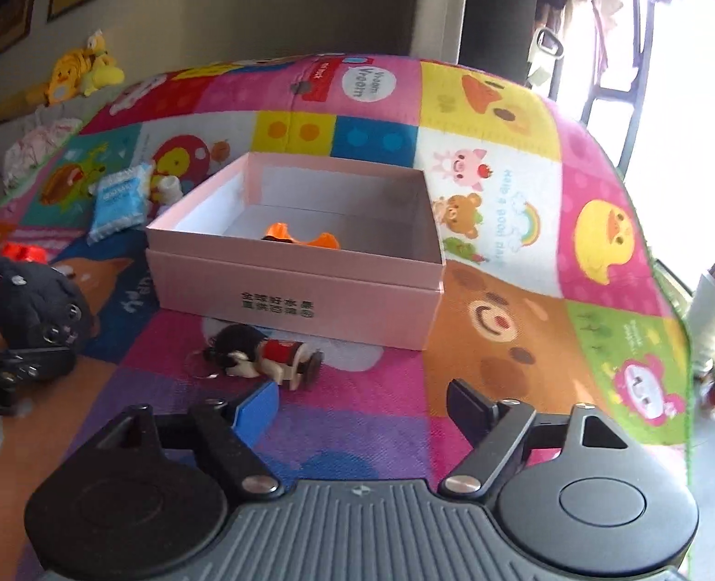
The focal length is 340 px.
Relative to the camera, point x=470, y=280 sits at a depth of 31.8 centimeters.
From the camera's viewpoint, the closer of point x=610, y=86 and point x=442, y=71 is point x=442, y=71.
From the look of it, point x=90, y=208 is 37.0 centimeters from the camera.
The estimated depth of point x=143, y=496 from the camera is 4.5 centimeters.
